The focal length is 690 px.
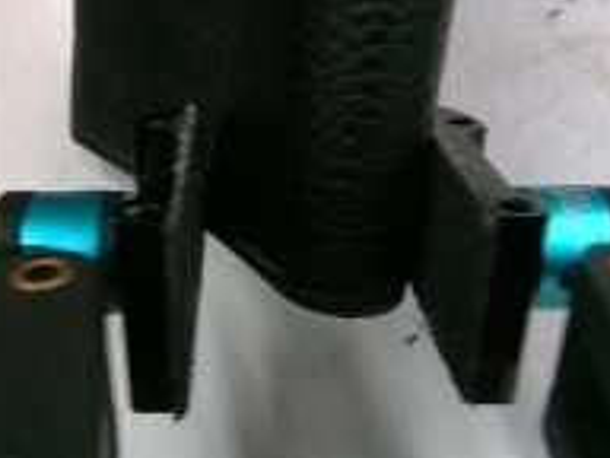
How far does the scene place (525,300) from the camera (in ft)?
0.265

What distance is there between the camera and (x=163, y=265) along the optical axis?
7.6cm

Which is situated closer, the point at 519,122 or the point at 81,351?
the point at 81,351

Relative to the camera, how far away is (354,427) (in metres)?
0.116

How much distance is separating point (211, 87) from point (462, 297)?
48 mm

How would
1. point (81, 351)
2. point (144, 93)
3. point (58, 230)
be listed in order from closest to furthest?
point (81, 351) < point (58, 230) < point (144, 93)

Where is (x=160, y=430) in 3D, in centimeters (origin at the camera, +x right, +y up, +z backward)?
(-2.6, -3.5, -12.1)

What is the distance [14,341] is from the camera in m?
0.061

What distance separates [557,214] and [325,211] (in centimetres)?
2.9

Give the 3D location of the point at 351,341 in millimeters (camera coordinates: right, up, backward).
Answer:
(8, -20, -124)

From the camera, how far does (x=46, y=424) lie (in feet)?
0.172

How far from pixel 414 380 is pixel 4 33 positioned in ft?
0.485

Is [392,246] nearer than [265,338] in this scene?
Yes

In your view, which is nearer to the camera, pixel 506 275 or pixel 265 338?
pixel 506 275

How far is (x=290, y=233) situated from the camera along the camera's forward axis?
9.8 centimetres

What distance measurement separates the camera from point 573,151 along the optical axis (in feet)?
0.444

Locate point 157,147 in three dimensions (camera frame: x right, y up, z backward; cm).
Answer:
(-2.0, 1.1, -9.3)

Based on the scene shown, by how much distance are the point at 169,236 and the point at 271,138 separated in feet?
0.088

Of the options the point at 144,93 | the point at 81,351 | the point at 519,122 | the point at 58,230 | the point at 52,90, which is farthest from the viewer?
the point at 52,90

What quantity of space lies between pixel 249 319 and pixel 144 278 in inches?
2.11

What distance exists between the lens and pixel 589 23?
151mm

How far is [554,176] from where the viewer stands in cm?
13.3
